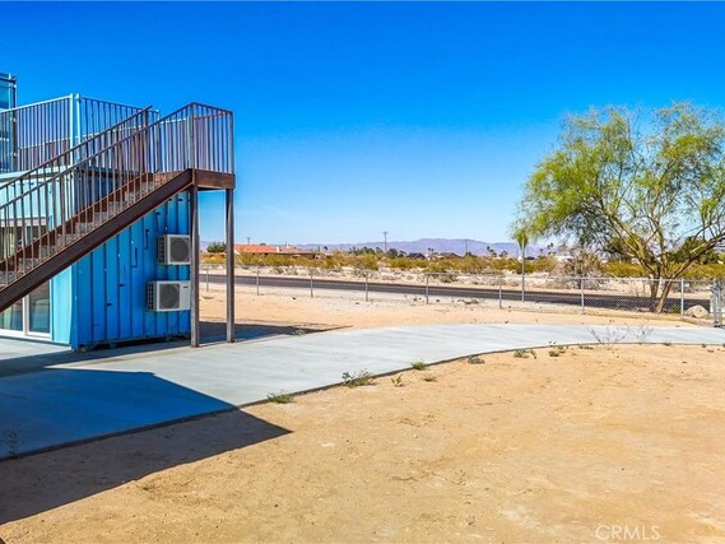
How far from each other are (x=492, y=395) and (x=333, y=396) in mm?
2338

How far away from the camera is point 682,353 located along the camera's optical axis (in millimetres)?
14787

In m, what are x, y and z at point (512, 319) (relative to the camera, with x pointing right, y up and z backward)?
(4.98, -1.56, -22.71)

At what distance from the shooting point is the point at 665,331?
61.8ft

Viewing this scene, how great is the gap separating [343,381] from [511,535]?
5.65m

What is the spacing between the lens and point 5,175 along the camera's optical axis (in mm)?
12837

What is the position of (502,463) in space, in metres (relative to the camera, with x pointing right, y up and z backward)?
(1.35, -1.85, -6.62)

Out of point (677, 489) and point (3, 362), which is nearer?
point (677, 489)

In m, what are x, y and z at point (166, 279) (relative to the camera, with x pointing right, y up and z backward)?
(-4.05, -0.16, -13.99)

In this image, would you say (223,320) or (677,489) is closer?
(677,489)

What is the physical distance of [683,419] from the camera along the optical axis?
858 centimetres

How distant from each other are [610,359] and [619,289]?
32524mm

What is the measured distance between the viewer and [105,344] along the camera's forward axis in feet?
42.4

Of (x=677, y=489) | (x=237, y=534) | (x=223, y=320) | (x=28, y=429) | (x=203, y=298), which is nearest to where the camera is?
(x=237, y=534)

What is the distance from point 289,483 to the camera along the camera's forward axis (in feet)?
19.2

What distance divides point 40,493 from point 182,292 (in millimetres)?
8721

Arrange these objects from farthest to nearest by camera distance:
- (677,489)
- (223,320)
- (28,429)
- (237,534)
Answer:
(223,320)
(28,429)
(677,489)
(237,534)

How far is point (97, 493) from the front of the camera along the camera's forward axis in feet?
18.0

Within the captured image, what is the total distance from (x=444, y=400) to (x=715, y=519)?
4.49m

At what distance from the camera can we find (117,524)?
486 cm

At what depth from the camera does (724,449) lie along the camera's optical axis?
728 centimetres

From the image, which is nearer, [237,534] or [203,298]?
[237,534]

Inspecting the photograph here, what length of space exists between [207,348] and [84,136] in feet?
15.3
